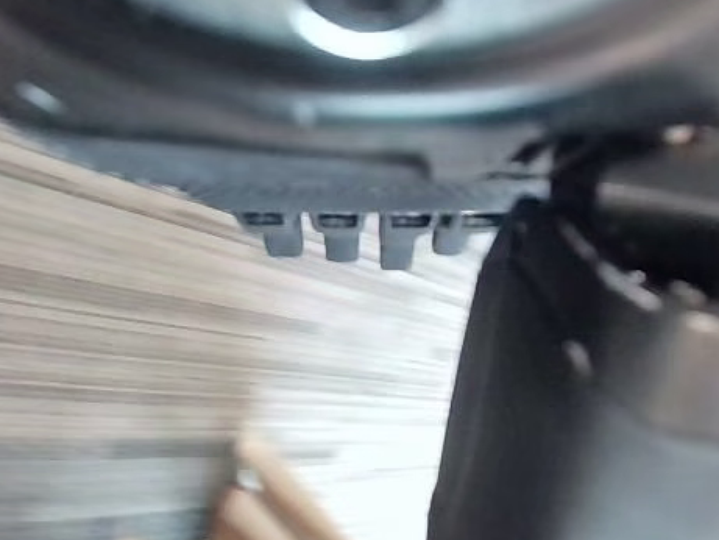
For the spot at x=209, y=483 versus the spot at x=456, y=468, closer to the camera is the spot at x=456, y=468.
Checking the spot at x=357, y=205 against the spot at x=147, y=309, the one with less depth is the spot at x=357, y=205.
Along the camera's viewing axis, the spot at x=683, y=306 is 45 mm out.
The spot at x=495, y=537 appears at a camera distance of 62 mm.
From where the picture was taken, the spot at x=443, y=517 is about 73 mm away.
